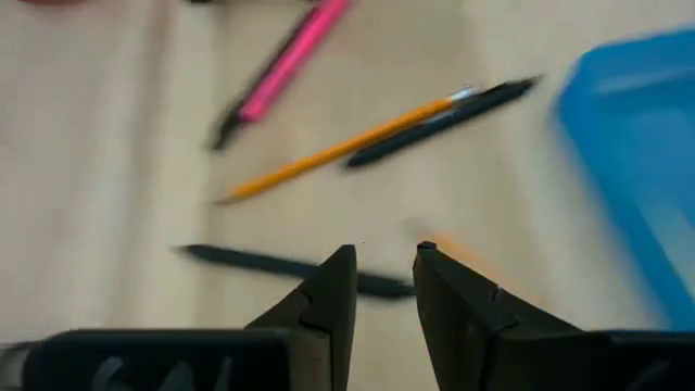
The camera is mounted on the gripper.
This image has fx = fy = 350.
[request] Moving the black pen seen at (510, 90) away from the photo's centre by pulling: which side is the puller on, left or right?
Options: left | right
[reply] right
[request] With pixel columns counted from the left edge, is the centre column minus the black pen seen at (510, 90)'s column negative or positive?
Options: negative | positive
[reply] negative
